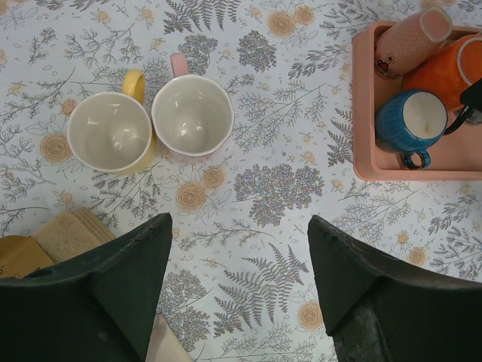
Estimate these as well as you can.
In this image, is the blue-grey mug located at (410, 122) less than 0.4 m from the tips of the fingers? Yes
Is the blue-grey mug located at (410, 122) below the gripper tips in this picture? No
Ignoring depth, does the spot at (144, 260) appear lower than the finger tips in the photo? Yes
